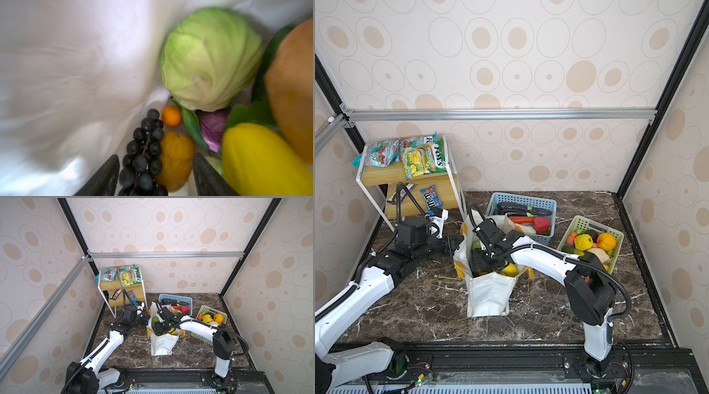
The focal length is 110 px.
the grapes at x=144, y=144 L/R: left
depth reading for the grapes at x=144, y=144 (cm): 15.0
